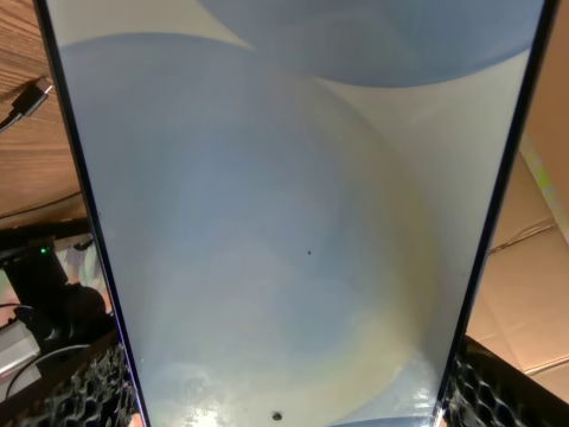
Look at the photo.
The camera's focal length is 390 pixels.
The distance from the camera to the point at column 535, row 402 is 6.0 centimeters.
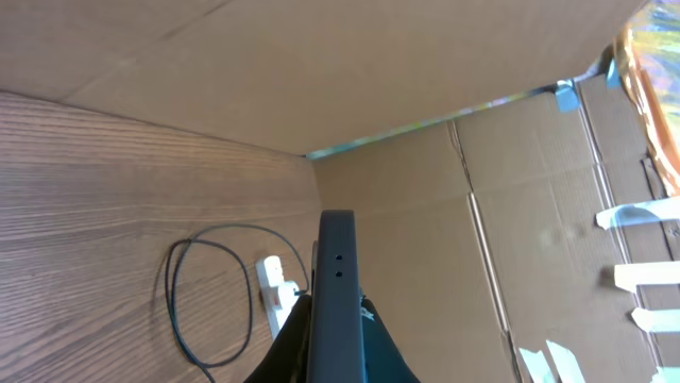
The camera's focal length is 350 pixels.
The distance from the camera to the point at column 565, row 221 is 86.5 centimeters.
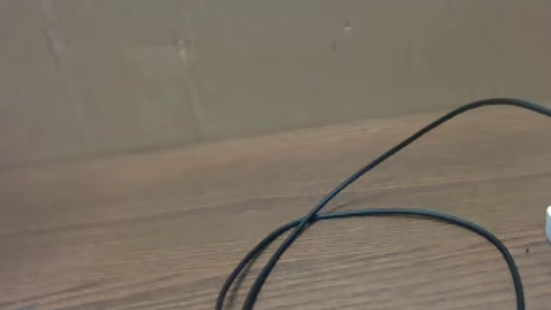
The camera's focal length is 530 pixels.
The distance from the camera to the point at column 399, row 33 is 58.0 centimeters.
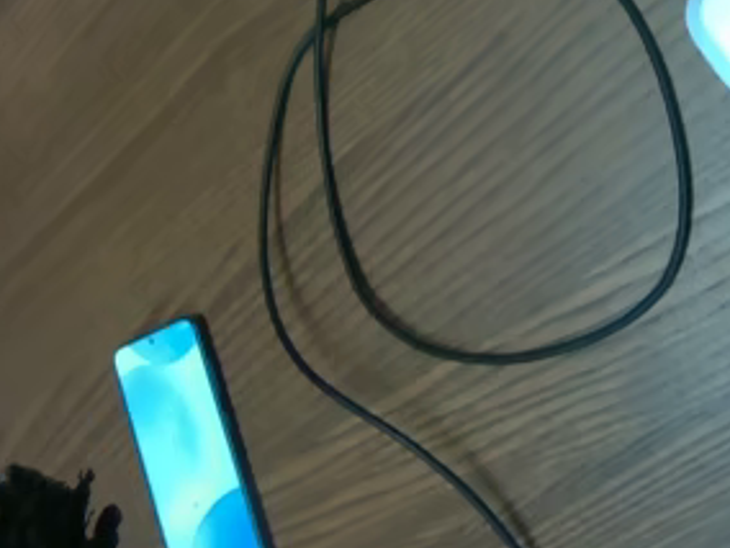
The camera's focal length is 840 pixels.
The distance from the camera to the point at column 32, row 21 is 57.7 centimeters.
